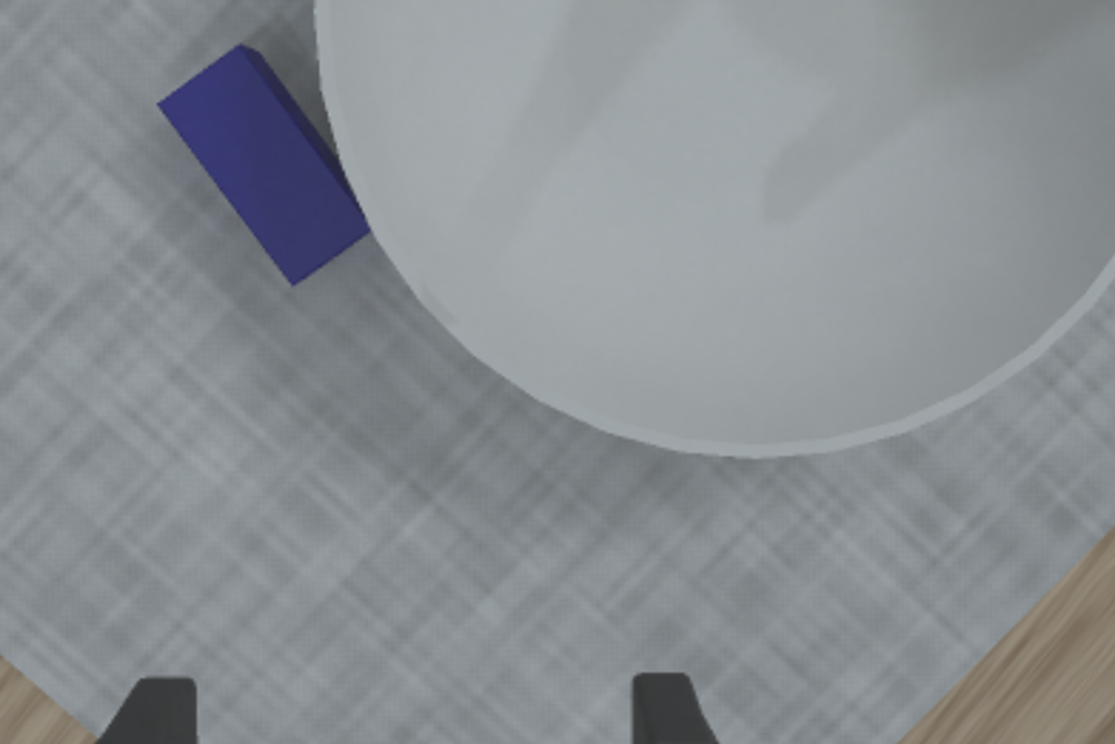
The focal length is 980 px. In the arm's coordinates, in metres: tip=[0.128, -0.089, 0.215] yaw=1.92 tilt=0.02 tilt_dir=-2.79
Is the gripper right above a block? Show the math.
Block: pixel (269, 161)
Where the gripper would land: (457, 425)
Error right in the picture ≈ -0.043 m
Error up in the picture ≈ 0.069 m
Picture right, in the arm's axes = (cos(yaw), sin(yaw)) = (cos(1.92), sin(1.92)) = (-0.342, 0.940)
Picture up, in the arm's axes = (-sin(yaw), cos(yaw)) = (-0.940, -0.342)
Move = error right × picture right + error up × picture up = -0.043 × (-0.342, 0.940) + 0.069 × (-0.940, -0.342) = (-0.050, -0.064) m
Goal = tip + move = (0.128, -0.089) + (-0.050, -0.064) = (0.078, -0.153) m
Length of the move = √((-0.050)² + (-0.064)²) = 0.081 m
Lined up (within 0.02 m)? 0.081 ≥ 0.02, so no
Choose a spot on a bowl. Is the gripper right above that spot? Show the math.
Bowl: pixel (762, 1)
Where the gripper would land: (457, 425)
Error right in the picture ≈ 0.077 m
Error up in the picture ≈ 0.108 m
Picture right, in the arm's axes = (cos(yaw), sin(yaw)) = (cos(1.92), sin(1.92)) = (-0.342, 0.940)
Picture up, in the arm's axes = (-sin(yaw), cos(yaw)) = (-0.940, -0.342)
Move = error right × picture right + error up × picture up = 0.077 × (-0.342, 0.940) + 0.108 × (-0.940, -0.342) = (-0.128, 0.035) m
Goal = tip + move = (0.128, -0.089) + (-0.128, 0.035) = (0.000, -0.054) m
Length of the move = √((-0.128)² + 0.035²) = 0.133 m
Lined up (within 0.02 m)? 0.133 ≥ 0.02, so no
